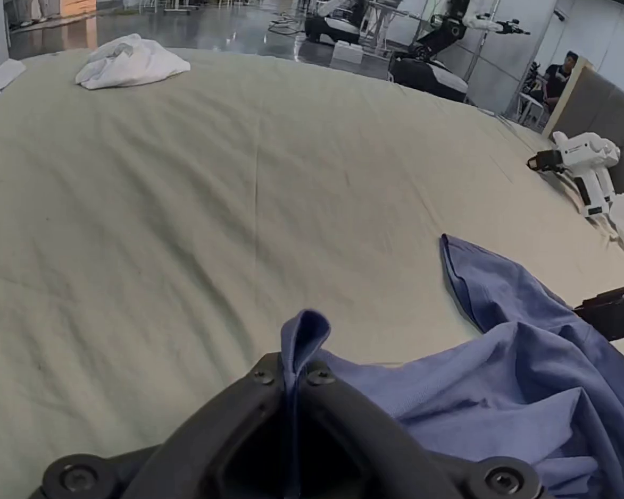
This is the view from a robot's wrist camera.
Q: How far back from the lens is the shirt near [518, 375]?
A: About 8.0in
Q: From where this photo was taken, how far away is the point at [246, 327]?
A: About 8.2in
Q: Roughly how far is the point at [90, 418] from the point at [280, 24] in the actual scene?
A: About 198.6in
Q: Depth reading at the point at [399, 144]?
A: About 18.6in
Q: Report the depth value at the point at [90, 418].
A: About 5.3in
